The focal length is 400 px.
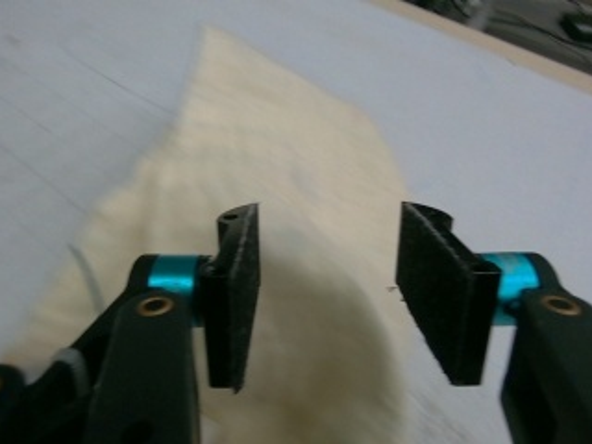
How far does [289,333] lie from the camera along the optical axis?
0.564 ft

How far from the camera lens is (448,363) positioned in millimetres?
81

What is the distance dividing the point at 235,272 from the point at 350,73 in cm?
25.6

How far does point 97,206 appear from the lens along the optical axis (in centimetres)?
20.2

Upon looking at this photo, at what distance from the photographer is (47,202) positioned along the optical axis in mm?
201

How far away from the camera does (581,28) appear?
172.1cm

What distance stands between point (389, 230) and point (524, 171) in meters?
0.11

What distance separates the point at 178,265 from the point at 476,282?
56mm

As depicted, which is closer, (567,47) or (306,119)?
(306,119)

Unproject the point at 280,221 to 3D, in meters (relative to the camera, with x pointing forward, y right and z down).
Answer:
(0.208, -0.008, 0.000)

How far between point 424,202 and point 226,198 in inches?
4.31

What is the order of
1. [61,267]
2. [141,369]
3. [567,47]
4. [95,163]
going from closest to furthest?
[141,369] → [61,267] → [95,163] → [567,47]

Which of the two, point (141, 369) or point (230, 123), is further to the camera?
point (230, 123)

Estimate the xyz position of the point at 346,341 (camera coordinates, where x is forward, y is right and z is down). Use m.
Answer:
(0.172, 0.022, 0.051)

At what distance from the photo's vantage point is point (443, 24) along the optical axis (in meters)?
0.36

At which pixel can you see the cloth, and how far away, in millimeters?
(267, 158), 235 millimeters

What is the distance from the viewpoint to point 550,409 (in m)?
0.06

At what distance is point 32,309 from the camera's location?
16.7cm
